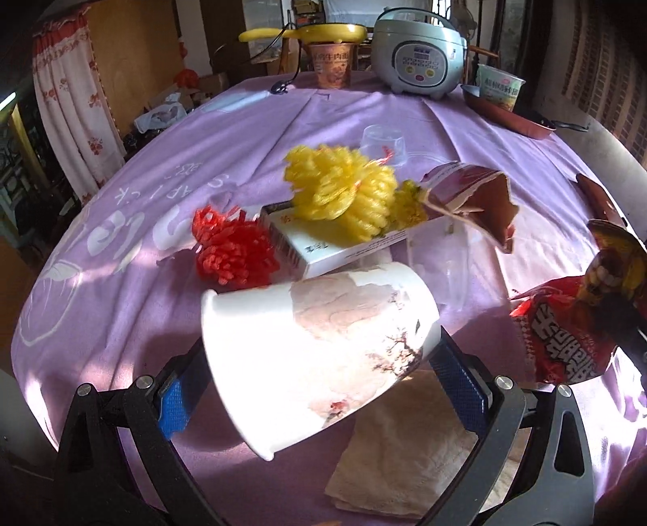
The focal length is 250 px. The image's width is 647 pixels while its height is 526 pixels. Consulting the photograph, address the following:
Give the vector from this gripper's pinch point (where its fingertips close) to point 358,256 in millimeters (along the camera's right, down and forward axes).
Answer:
(19, -36, 0)

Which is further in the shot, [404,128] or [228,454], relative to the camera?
[404,128]

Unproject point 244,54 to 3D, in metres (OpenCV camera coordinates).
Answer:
(-0.702, -1.814, 1.565)

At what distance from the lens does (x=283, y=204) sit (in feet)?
0.431

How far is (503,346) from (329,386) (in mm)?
121

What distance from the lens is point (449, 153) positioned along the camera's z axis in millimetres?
261

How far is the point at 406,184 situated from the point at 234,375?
0.422 ft

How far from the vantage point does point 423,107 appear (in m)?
0.383

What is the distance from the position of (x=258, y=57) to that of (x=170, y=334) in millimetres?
2543

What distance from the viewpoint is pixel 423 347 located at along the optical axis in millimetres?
88

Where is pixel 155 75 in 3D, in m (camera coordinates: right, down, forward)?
(-1.412, -1.535, 1.289)

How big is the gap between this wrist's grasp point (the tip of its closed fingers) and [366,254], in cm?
4.5

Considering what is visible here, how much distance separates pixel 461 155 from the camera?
254mm

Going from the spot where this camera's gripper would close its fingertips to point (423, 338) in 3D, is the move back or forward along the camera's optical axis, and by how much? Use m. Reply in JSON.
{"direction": "back", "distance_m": 0.043}

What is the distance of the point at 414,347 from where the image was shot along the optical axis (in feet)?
0.280

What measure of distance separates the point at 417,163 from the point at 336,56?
1.218 ft

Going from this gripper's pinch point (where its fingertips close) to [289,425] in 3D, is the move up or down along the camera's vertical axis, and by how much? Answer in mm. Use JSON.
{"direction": "down", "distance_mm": 17}

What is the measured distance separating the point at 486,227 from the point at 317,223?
8.6 cm

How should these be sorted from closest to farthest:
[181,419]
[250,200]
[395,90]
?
[181,419] → [250,200] → [395,90]

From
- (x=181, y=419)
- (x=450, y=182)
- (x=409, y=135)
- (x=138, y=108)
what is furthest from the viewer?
(x=138, y=108)

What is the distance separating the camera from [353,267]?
0.140 meters

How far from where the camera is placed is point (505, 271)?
153 millimetres

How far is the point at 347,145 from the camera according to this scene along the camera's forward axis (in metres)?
0.272

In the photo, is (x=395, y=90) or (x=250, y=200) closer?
(x=250, y=200)

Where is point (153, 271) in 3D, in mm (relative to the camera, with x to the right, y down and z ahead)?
(-137, 10, 166)

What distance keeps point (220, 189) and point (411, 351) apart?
0.223 meters

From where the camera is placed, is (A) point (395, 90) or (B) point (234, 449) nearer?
(B) point (234, 449)
